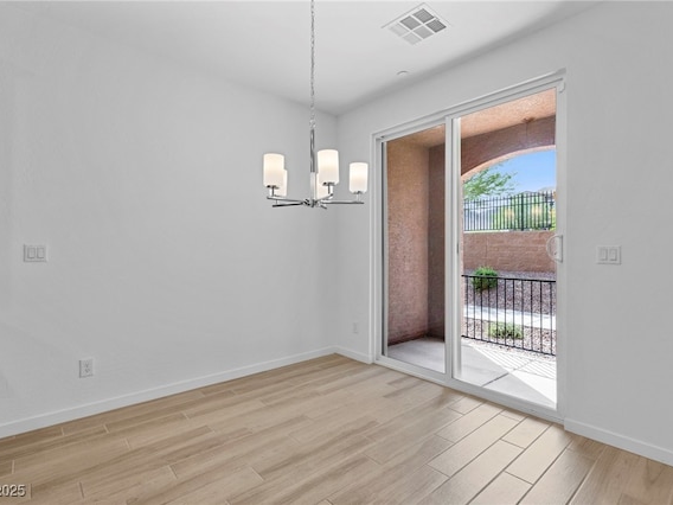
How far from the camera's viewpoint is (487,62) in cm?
291

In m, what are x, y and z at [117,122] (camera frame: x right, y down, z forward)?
(-1.70, -1.01, 2.83)

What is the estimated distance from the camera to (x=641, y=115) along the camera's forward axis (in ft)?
7.11

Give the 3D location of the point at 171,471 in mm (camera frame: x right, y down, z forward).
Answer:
(-918, 1216, 2021)

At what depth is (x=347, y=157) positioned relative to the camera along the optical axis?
4.25 metres

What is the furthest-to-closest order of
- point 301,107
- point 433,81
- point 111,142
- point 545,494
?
point 301,107, point 433,81, point 111,142, point 545,494

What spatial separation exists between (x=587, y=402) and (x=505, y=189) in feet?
5.44

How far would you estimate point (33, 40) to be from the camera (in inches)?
97.9

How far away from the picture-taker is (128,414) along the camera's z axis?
8.95ft

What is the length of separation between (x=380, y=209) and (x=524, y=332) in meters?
1.85

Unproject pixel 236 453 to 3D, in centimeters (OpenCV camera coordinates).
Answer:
(-60, 122, 220)

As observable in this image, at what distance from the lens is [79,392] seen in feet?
8.73

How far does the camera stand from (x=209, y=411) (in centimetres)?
277

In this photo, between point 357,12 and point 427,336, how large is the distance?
2.81m

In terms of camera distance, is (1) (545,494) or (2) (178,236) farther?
(2) (178,236)

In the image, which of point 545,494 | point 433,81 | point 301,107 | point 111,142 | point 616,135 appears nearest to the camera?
point 545,494

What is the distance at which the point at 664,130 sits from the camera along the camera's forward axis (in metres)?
2.09

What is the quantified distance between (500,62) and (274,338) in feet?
10.5

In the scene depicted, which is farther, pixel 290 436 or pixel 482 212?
pixel 482 212

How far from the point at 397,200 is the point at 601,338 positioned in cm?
218

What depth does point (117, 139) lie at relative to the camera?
283cm

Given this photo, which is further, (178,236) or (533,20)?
(178,236)

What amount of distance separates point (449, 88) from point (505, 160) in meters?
0.81
